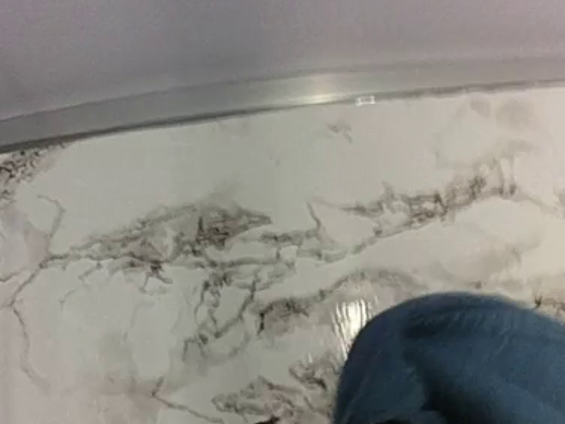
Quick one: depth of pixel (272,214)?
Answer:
27.3 centimetres
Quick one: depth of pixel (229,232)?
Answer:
27.1 centimetres
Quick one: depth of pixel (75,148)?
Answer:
29.6 centimetres
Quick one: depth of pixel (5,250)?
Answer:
27.6 centimetres
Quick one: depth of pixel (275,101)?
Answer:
29.8 centimetres
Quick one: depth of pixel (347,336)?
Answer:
24.8 centimetres
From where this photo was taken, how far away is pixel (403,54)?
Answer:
29.9 centimetres
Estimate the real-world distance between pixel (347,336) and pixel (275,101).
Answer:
14.2 centimetres
